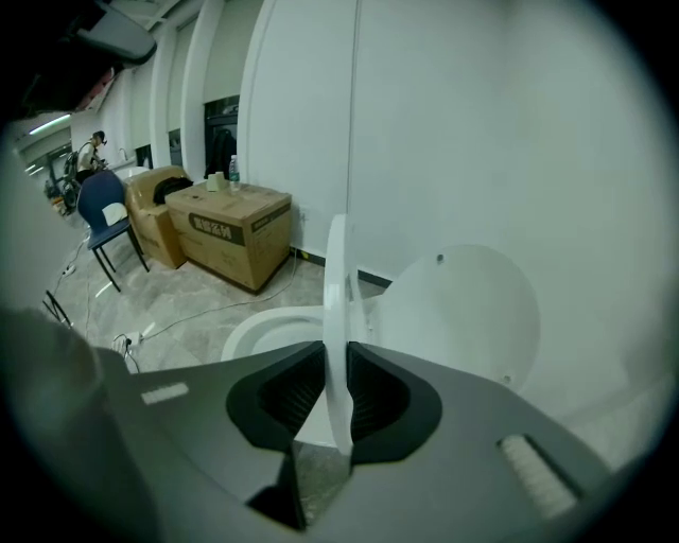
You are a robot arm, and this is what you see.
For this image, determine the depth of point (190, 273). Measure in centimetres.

96

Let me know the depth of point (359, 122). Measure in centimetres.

69

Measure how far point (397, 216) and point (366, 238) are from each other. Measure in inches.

10

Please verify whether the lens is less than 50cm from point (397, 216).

No

